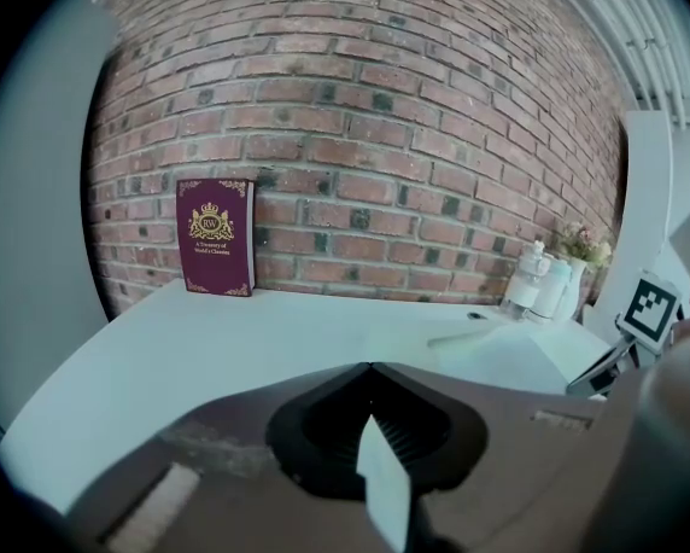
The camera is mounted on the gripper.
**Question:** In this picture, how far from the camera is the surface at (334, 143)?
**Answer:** ~28.3 cm

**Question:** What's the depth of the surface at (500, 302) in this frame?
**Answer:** ~43.0 cm

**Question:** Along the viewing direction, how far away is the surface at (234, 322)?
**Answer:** ~27.4 cm

